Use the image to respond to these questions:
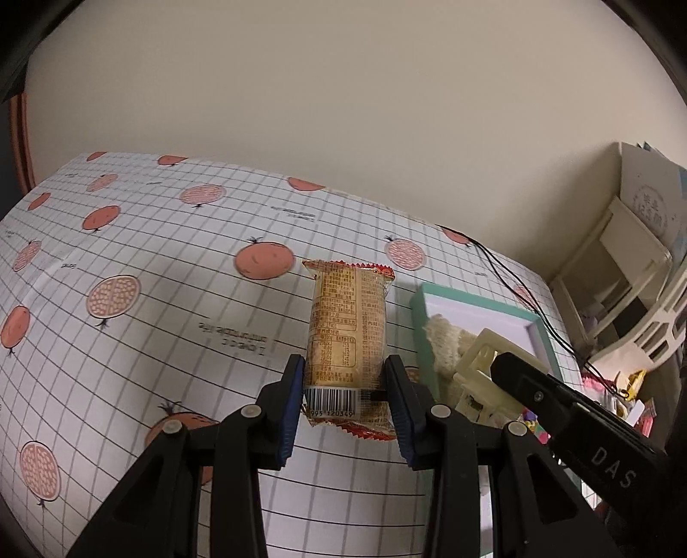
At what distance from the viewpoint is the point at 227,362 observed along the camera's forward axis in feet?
0.68

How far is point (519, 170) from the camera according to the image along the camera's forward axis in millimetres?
385

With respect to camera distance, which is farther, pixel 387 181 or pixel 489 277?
pixel 387 181

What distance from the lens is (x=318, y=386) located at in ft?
0.35

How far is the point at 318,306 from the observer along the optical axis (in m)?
0.13

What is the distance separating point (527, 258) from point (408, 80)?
467mm

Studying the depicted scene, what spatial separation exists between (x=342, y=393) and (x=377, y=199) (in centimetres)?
43.3

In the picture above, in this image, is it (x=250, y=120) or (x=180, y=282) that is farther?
(x=250, y=120)

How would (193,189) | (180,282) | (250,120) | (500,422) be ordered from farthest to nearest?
1. (250,120)
2. (193,189)
3. (180,282)
4. (500,422)

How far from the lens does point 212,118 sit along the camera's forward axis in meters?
0.39

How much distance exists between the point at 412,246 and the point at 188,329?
32.4cm

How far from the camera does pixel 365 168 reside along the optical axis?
1.438ft

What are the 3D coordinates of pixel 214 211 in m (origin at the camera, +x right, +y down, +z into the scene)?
(-0.178, -0.117, 0.326)

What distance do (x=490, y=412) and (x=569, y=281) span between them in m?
0.66

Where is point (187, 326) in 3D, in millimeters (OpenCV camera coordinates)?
(-144, 29, 215)

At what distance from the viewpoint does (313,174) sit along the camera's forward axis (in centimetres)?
45.0

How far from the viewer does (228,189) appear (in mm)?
368
